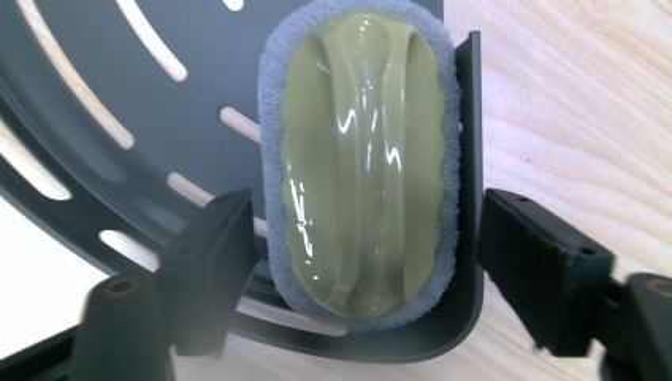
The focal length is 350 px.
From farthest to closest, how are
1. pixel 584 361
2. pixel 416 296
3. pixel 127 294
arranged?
1. pixel 584 361
2. pixel 416 296
3. pixel 127 294

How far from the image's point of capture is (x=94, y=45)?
153 mm

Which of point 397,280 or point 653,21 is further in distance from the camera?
point 653,21

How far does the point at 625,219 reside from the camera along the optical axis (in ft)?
0.545

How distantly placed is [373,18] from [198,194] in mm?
110

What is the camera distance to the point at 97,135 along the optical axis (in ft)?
0.523

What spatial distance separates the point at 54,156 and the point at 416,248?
0.168 metres

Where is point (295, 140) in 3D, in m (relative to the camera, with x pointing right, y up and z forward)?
(-0.015, 0.018, 0.127)

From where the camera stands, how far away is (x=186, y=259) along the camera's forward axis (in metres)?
0.067

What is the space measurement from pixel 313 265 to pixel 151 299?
0.241ft

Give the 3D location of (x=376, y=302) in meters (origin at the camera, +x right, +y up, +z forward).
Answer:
(0.015, -0.041, 0.125)

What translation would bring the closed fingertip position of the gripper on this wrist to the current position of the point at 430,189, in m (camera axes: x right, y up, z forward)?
(0.027, 0.007, 0.018)

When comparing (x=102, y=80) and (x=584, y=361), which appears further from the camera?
(x=584, y=361)

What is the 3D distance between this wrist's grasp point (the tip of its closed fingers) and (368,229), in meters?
0.009

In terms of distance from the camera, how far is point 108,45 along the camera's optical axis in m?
0.153

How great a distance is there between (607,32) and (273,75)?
149mm

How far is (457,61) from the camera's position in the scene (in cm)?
13.1

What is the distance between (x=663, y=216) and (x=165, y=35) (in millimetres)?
249

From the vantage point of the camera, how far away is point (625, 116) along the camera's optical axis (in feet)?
0.520

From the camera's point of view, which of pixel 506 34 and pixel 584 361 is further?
pixel 584 361

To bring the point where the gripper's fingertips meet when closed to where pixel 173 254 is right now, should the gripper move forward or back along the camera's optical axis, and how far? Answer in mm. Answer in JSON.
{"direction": "back", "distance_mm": 44}

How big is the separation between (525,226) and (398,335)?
0.286 ft

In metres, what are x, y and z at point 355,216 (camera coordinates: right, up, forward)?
(0.007, -0.009, 0.116)

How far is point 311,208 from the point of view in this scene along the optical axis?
126mm

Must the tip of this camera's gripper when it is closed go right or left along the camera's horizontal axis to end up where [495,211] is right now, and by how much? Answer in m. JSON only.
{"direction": "right", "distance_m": 0.032}

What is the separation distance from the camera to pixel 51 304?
17.3 centimetres

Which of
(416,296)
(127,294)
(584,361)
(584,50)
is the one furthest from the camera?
(584,361)
